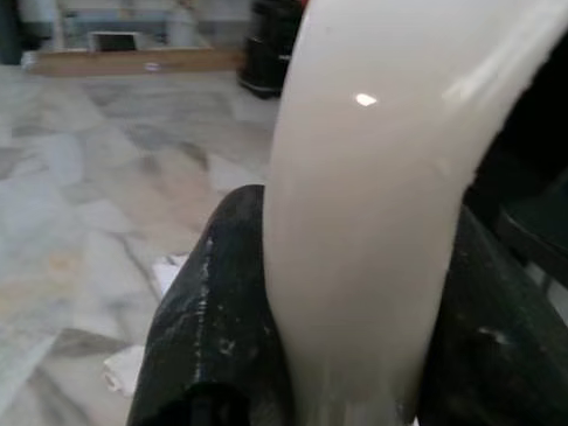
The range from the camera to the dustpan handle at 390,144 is 3 inches.
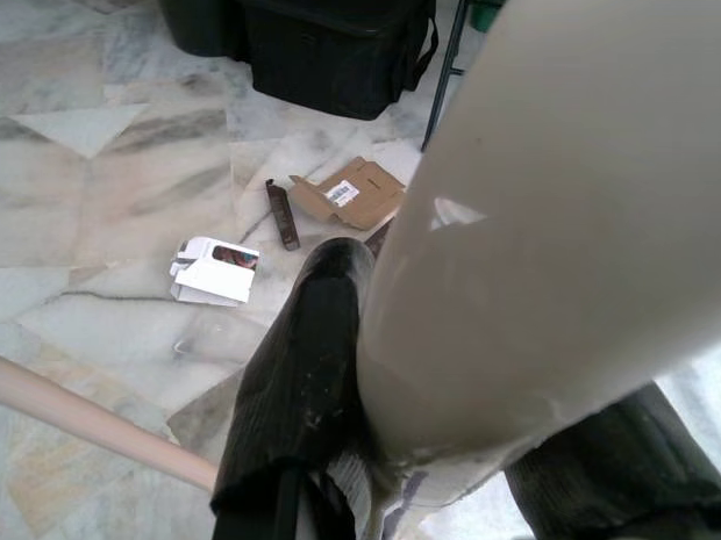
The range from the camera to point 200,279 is 32 inches.
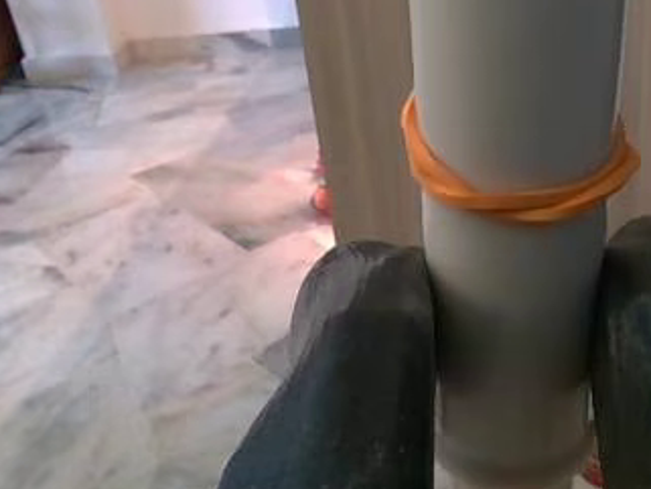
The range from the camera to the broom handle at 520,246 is 3 inches.
